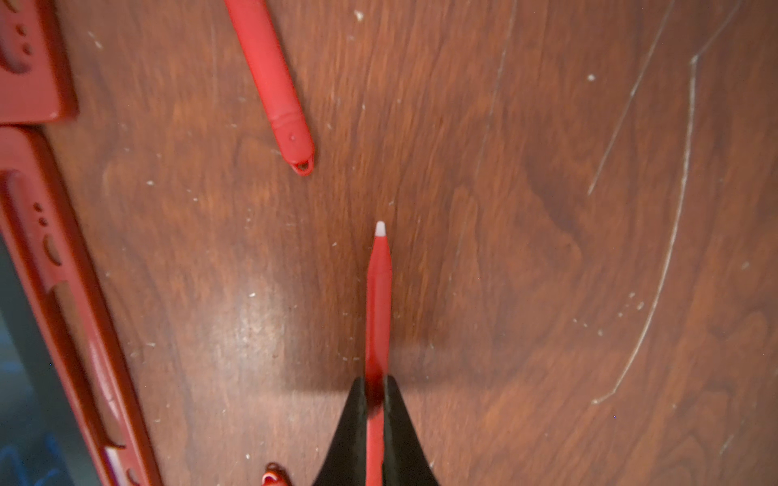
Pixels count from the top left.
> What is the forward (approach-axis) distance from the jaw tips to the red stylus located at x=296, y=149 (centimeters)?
about 1.3 cm
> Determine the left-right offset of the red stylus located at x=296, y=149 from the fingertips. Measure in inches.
0.9 in left
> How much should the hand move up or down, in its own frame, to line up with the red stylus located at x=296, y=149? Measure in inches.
3.0 in up
